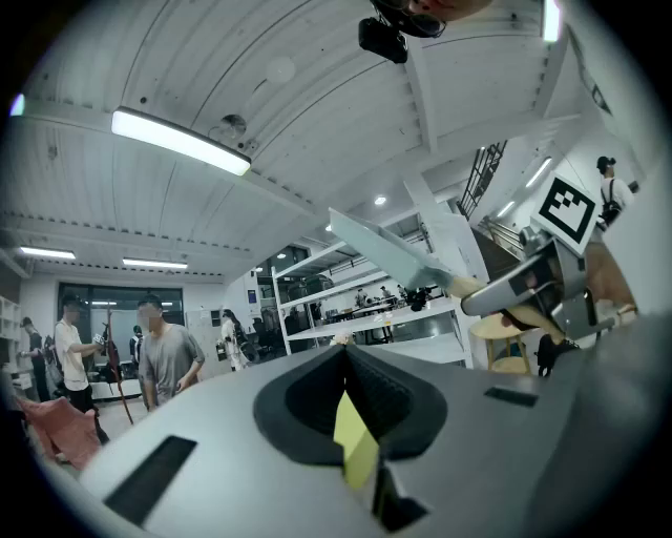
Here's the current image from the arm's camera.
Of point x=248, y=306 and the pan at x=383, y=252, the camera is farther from point x=248, y=306.
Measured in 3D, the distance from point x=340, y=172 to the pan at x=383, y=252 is two hundred sixteen centimetres.
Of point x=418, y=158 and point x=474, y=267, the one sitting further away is point x=474, y=267.
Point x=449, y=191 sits five hundred eighty-nine centimetres from the camera.
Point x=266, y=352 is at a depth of four hundred six centimetres.
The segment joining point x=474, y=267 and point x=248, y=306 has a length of six hundred twenty-one centimetres.
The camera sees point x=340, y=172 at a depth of one hundred ninety-four centimetres.
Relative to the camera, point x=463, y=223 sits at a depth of two hundred seventy-nine centimetres.
